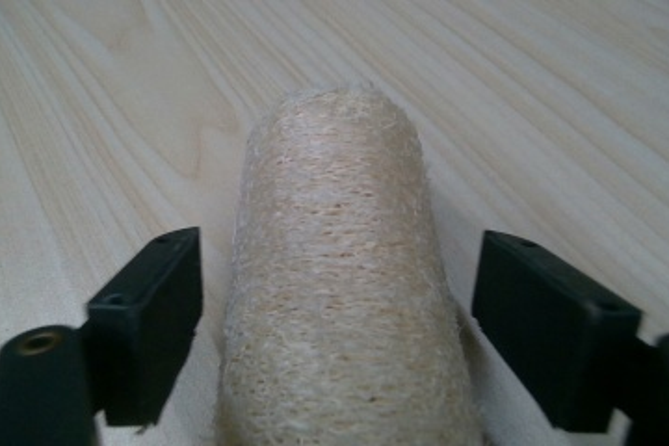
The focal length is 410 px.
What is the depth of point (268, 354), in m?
0.065
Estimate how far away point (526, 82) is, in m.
0.152
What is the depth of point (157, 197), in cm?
13.5
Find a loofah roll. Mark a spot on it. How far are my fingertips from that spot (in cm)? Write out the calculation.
Where the fingertips would meet: pixel (330, 246), depth ≈ 11.2 cm
Loofah roll: pixel (346, 376), depth ≈ 6.0 cm
Forward = object depth − fingertip depth = 6.0 − 11.2 = -5.2 cm
Right of the fingertips ≈ -0.2 cm
Down from the fingertips ≈ 1.6 cm
Distance = √(forward² + right² + down²) = √((-5.2)² + (-0.2)² + 1.6²) = 5.4 cm
